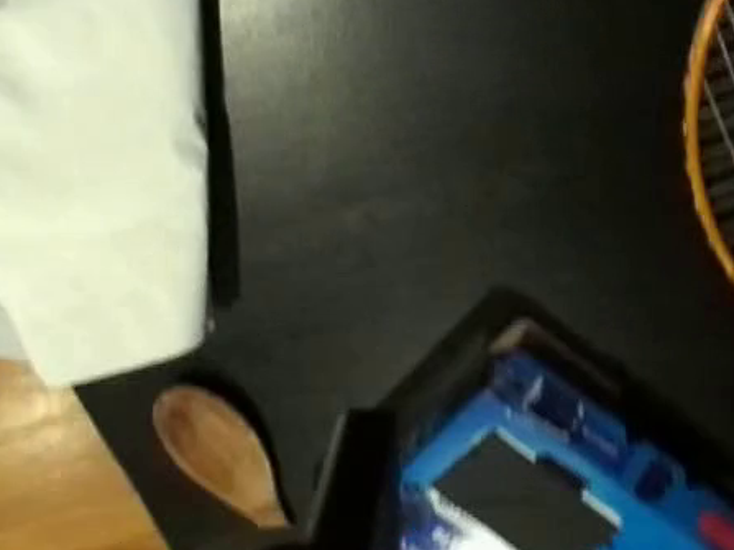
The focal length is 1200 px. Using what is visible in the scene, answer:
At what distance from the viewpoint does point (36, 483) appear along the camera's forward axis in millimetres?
1589

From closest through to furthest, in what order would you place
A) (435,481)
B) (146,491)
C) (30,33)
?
(30,33), (435,481), (146,491)

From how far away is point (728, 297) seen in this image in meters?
0.559

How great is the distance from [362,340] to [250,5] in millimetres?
170

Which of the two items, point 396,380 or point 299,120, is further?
point 396,380

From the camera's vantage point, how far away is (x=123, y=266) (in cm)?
55.4

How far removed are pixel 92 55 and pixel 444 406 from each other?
0.230 m

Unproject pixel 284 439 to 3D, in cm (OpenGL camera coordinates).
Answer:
(-4.1, -8.5, -62.7)

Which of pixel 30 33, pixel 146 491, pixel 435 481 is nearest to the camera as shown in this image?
pixel 30 33

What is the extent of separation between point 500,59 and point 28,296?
0.784 ft

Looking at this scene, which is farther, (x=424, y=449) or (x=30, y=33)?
(x=424, y=449)

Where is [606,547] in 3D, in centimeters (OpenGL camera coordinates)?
(11.9, -13.6, -58.6)

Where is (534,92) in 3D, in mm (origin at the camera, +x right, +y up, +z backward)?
(74, 80, -528)

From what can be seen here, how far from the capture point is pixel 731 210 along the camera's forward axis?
537 millimetres

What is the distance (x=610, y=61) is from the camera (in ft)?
1.694

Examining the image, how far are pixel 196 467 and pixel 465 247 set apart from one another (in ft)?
0.605

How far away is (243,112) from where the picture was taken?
1.812ft

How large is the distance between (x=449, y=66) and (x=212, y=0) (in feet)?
0.345

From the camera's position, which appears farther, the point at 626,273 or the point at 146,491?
the point at 146,491

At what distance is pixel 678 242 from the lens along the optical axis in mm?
550

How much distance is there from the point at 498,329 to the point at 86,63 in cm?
22.3

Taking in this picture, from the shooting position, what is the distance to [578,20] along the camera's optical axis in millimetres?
511

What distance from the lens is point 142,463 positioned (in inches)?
25.27
